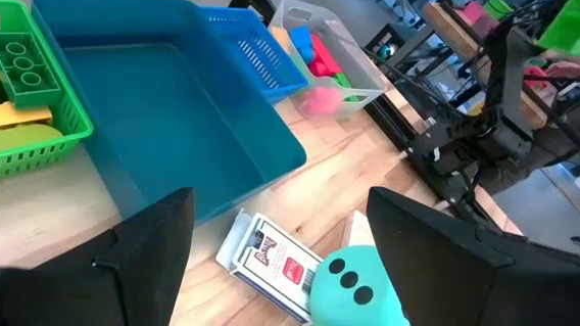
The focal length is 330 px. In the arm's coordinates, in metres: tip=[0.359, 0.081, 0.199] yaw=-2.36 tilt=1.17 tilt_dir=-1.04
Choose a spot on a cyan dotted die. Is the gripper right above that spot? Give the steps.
Cyan dotted die: pixel (352, 298)
Going straight down, the gripper lands: below the image
Offset right in the image ≈ 0.159 m
Offset up in the image ≈ 0.034 m
Image right, in the arm's axes = (cos(yaw), sin(yaw)) = (cos(-2.36), sin(-2.36)) = (-0.710, -0.704)
Image up, in the arm's axes = (-sin(yaw), cos(yaw)) = (0.704, -0.710)
Move = offset right × image right + offset up × image up = 0.159 × (-0.710, -0.704) + 0.034 × (0.704, -0.710) = (-0.089, -0.136) m
Goal = tip + move = (0.359, 0.081) + (-0.089, -0.136) = (0.270, -0.055) m
Length of the move = √((-0.089)² + (-0.136)²) = 0.163 m
Lined up (within 0.02 m)? 0.163 ≥ 0.02, so no
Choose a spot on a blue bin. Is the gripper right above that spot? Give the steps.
Blue bin: pixel (278, 79)
Going straight down, the gripper lands: below the image
Offset right in the image ≈ 0.117 m
Offset up in the image ≈ 0.343 m
Image right, in the arm's axes = (cos(yaw), sin(yaw)) = (cos(-2.36), sin(-2.36)) = (-0.710, -0.704)
Image up, in the arm's axes = (-sin(yaw), cos(yaw)) = (0.704, -0.710)
Move = offset right × image right + offset up × image up = 0.117 × (-0.710, -0.704) + 0.343 × (0.704, -0.710) = (0.158, -0.326) m
Goal = tip + move = (0.359, 0.081) + (0.158, -0.326) = (0.517, -0.245) m
Length of the move = √(0.158² + (-0.326)²) = 0.362 m
Lined up (within 0.02 m)? 0.362 ≥ 0.02, so no
